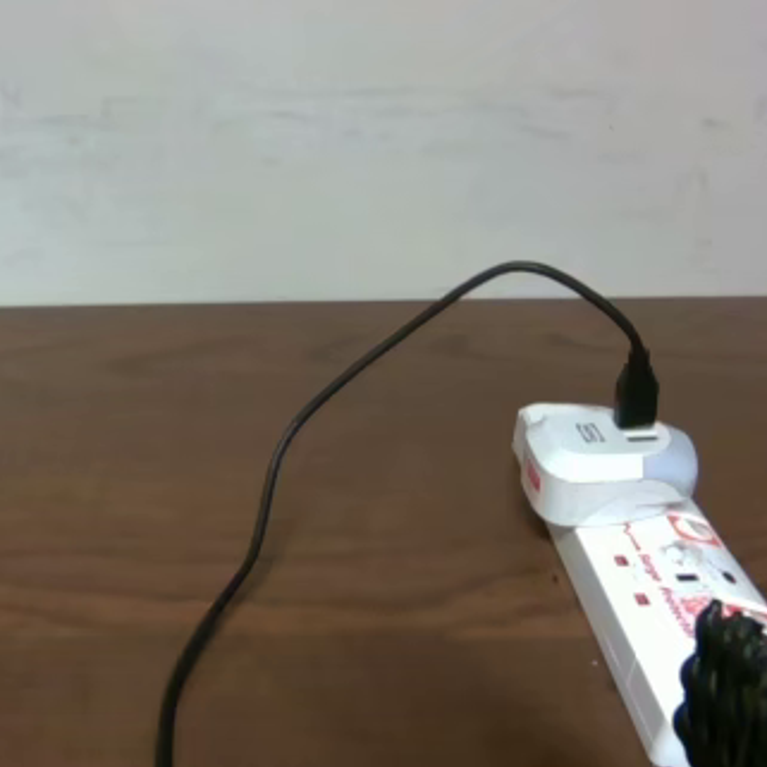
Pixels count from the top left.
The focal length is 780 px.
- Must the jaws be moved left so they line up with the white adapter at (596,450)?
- no
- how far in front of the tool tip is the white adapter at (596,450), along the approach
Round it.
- 22cm
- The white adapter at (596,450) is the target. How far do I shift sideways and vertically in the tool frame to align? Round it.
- right 13cm / down 7cm
